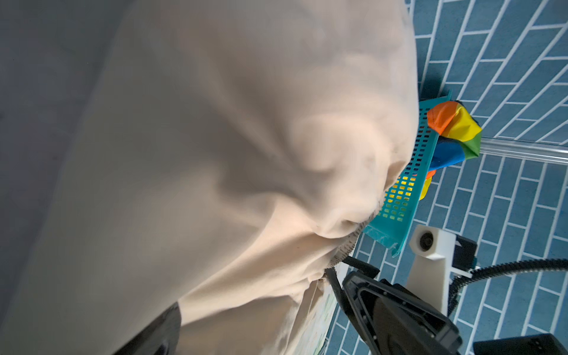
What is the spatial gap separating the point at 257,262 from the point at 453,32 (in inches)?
19.76

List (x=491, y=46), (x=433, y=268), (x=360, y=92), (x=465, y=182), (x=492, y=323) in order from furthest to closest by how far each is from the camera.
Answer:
(x=465, y=182) → (x=492, y=323) → (x=491, y=46) → (x=433, y=268) → (x=360, y=92)

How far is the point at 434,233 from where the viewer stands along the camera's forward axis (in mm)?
190

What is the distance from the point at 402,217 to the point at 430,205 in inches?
13.46

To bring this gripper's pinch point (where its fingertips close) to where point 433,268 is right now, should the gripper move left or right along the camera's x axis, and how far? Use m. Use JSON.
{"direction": "right", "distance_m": 0.156}

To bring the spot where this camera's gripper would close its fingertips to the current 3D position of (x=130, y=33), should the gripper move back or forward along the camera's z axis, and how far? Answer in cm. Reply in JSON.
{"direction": "back", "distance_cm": 3.3}

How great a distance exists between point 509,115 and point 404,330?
685 mm

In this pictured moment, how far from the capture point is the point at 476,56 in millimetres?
378

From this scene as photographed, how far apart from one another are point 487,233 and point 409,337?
2.487 ft

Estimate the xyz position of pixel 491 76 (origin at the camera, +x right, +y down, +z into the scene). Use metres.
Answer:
(0.433, -0.220, 0.402)

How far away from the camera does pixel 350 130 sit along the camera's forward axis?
12.0 cm

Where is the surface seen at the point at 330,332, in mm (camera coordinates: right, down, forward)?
(189, 454, 691)

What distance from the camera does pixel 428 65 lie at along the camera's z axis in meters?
0.43

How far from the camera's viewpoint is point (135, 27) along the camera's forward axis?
61 millimetres

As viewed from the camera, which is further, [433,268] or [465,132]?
[465,132]

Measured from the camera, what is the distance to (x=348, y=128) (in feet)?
0.39

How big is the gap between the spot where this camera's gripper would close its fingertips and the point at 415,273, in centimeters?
19.5

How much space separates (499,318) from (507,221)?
0.24m

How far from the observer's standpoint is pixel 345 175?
12.7 cm

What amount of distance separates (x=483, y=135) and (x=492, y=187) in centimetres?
14.6

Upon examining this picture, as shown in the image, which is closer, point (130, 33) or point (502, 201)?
point (130, 33)

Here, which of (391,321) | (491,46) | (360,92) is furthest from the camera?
(491,46)

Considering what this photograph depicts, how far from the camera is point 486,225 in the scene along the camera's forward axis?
576 millimetres

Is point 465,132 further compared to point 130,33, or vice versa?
point 465,132

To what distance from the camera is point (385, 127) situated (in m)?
0.14

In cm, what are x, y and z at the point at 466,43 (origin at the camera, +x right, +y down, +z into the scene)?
(34.5, -25.3, 36.2)

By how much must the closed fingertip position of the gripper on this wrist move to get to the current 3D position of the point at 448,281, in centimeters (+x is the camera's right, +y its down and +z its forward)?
(16.5, 2.8, 9.6)
